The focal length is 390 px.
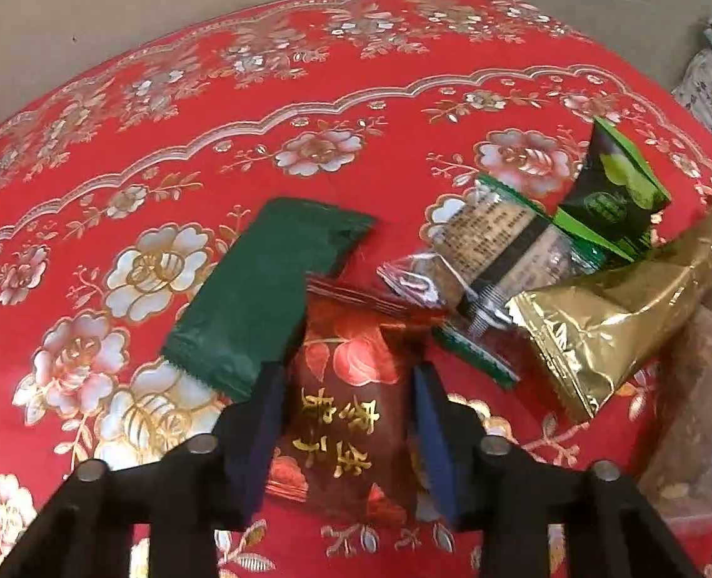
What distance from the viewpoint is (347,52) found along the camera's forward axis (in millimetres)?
275

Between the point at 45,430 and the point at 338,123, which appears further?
the point at 338,123

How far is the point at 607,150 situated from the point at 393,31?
9.97 inches

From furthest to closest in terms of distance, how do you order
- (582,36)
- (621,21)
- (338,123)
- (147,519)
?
1. (621,21)
2. (582,36)
3. (338,123)
4. (147,519)

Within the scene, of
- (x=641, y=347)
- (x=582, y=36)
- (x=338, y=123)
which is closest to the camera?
(x=641, y=347)

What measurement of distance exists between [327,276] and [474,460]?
0.306 feet

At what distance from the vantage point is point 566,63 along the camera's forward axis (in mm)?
258

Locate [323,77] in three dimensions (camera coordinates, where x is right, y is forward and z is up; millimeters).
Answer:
(-23, 251, 155)

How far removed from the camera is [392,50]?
0.271 meters

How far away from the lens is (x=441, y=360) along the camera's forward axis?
0.136 metres

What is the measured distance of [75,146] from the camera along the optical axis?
0.800 feet

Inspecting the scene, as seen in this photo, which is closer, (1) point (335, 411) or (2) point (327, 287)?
(1) point (335, 411)

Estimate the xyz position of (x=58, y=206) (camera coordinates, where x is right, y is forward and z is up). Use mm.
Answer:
(-205, 203, 55)

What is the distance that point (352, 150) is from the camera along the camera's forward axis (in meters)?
0.202

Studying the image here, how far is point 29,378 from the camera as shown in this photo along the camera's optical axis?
13.6 cm

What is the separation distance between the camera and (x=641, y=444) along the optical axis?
108 mm

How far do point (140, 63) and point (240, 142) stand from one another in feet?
0.867

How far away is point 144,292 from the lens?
0.160 m

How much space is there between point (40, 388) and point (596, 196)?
268mm

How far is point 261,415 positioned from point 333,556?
0.190ft

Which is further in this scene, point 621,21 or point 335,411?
point 621,21

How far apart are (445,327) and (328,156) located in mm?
117

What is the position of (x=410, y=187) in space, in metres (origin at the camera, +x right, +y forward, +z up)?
(0.027, 0.183, 0.050)
